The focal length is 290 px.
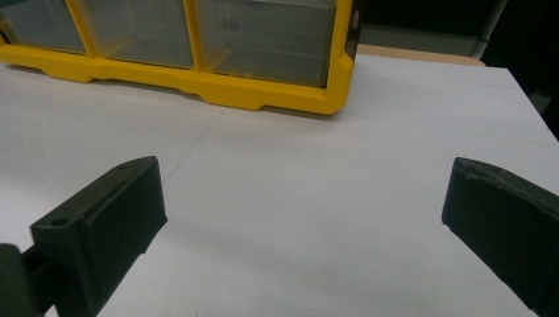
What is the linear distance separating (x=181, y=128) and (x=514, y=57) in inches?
63.53

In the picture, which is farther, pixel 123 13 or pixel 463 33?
pixel 463 33

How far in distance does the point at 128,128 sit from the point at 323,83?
0.168 m

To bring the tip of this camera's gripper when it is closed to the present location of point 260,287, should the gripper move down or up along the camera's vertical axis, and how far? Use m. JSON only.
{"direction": "down", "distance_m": 0.055}

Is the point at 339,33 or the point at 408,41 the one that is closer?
the point at 339,33

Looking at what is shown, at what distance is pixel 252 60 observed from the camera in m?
0.243

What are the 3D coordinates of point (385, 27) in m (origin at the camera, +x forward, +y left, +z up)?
(1.308, -0.494, 0.607)

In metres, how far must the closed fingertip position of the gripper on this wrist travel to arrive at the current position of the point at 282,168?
0.095

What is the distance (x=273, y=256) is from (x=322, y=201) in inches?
1.96

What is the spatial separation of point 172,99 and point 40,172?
0.396ft

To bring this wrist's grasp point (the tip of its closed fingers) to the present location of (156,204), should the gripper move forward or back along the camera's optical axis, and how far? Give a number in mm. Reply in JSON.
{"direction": "back", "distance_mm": 29}

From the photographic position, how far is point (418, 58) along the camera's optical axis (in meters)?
0.406

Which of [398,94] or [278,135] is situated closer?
[278,135]

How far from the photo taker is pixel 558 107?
1154mm

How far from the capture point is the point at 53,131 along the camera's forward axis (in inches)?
9.30

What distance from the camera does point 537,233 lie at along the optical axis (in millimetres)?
65

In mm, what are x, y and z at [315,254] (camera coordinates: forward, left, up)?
(155, -20, -52)

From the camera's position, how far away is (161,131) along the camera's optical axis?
0.238 metres

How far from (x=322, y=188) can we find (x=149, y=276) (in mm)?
114

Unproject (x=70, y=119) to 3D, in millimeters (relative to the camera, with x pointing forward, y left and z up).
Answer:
(250, 183, 35)

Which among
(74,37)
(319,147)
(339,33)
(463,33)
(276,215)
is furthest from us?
(463,33)

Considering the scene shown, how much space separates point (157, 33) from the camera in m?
0.253

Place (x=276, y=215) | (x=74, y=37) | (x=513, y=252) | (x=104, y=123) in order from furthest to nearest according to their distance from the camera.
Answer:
(x=74, y=37), (x=104, y=123), (x=276, y=215), (x=513, y=252)

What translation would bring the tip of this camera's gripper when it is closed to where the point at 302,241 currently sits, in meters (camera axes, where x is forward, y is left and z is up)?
(0.049, -0.005, -0.038)

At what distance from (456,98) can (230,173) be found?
0.235 m

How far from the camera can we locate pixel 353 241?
0.531 ft

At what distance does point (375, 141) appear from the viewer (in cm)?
23.0
